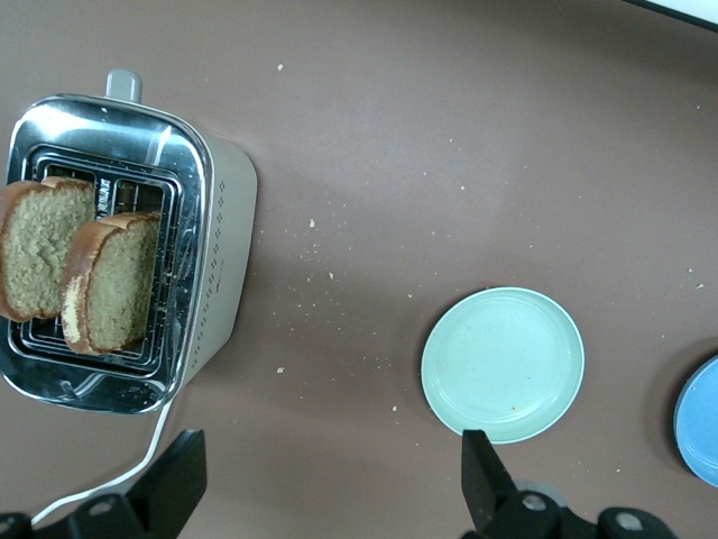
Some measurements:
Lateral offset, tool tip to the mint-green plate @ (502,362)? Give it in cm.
18.3 to the right
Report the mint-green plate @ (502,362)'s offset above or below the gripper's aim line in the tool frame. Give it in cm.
8.0 down
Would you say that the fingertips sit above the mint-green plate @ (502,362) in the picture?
no
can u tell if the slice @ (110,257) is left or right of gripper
left
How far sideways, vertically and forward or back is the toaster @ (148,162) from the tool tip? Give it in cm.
14.9 to the left; 13.1 up; 16.9 forward
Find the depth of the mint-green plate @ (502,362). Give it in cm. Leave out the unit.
53.9
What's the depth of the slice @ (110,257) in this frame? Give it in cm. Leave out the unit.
30.4
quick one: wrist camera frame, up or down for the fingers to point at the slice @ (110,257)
up
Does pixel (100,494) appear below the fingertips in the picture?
yes
